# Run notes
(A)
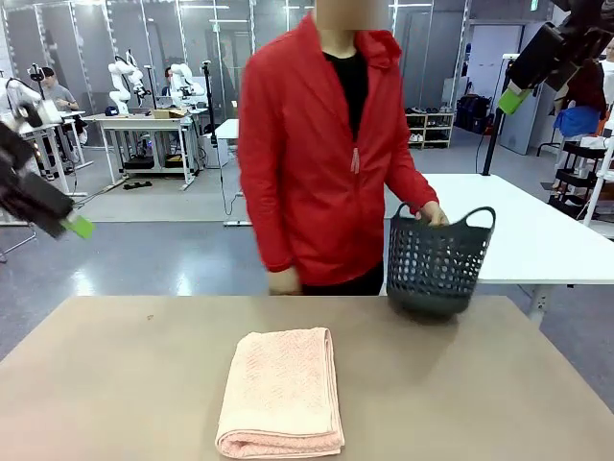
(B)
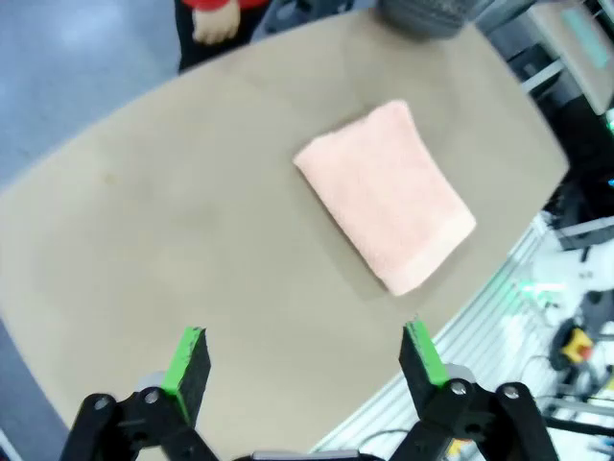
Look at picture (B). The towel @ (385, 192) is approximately 24.8 centimeters in width.
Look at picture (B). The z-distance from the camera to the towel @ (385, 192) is 50.1 centimeters.
